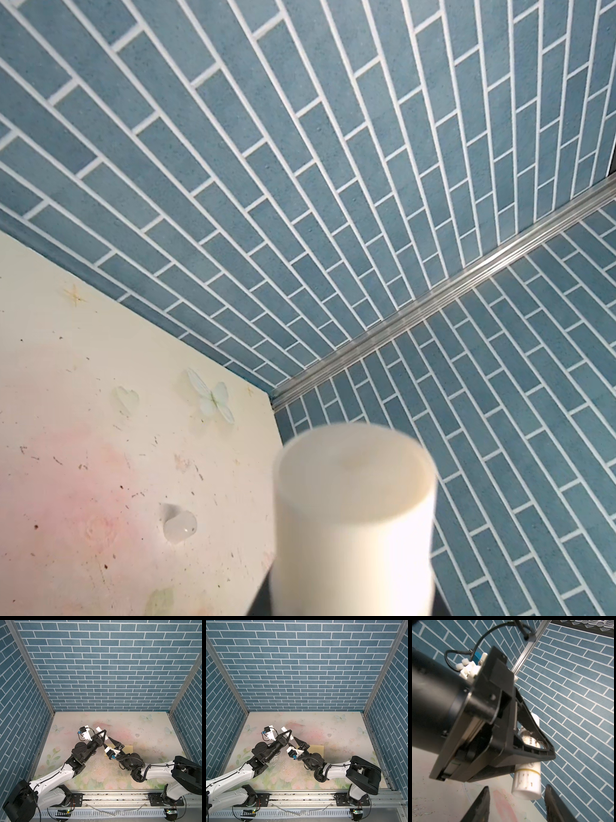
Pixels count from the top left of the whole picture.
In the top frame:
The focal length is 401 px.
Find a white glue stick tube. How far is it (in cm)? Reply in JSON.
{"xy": [354, 540], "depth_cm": 5.3}
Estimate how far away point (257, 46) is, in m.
0.430
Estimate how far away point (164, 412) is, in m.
0.539
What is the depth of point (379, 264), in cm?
75.0
